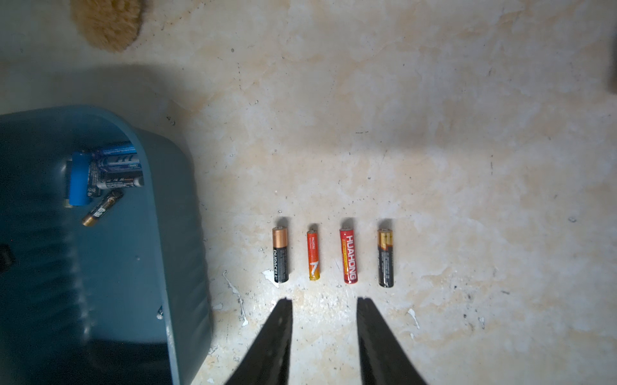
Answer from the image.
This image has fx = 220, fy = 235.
(1) Would lining up on the black-and-copper battery @ x=384, y=234 mean heading right? Reply YES or NO.
Solution: YES.
(2) Follow the gripper's pointing line: does it get within 1.8 centimeters of the orange battery @ x=311, y=235? Reply YES or NO.
Solution: NO.
(3) Do you need to move left to be aligned with the red battery @ x=350, y=273? Reply YES or NO.
Solution: NO.
(4) With 4 centimeters more along my pointing direction, would I still be short of the black-and-copper battery @ x=384, y=234? Reply YES or NO.
Solution: YES.
(5) What distance along the pointing axis separates the jaws from the orange battery @ x=311, y=235, in cm? A rough figure will do. Digits only.
Solution: 10
